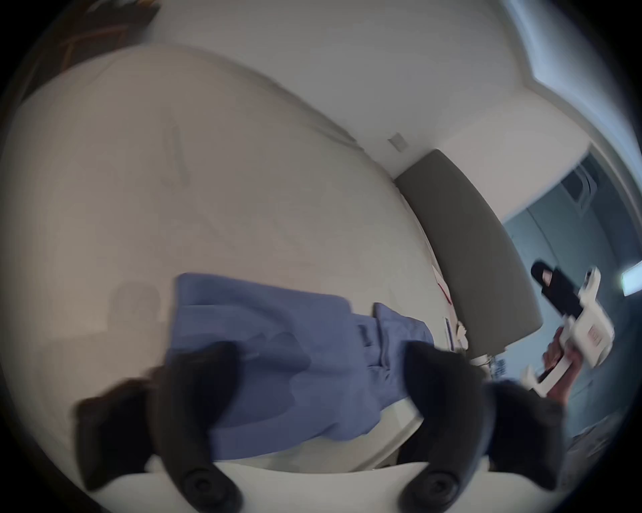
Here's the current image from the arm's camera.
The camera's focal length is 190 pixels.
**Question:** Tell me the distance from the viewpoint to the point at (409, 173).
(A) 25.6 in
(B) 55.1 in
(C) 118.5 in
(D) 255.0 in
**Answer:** (B)

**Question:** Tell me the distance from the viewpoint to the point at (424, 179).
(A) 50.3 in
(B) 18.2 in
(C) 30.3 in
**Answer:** (A)

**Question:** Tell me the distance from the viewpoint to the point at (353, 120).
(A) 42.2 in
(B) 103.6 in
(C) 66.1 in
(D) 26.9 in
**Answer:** (A)

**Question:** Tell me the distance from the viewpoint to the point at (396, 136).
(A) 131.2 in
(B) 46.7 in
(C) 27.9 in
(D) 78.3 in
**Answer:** (B)

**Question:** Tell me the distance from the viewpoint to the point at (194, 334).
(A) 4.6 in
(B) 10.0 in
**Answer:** (A)

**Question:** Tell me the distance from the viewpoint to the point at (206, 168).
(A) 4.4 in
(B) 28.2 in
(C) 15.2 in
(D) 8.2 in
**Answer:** (D)

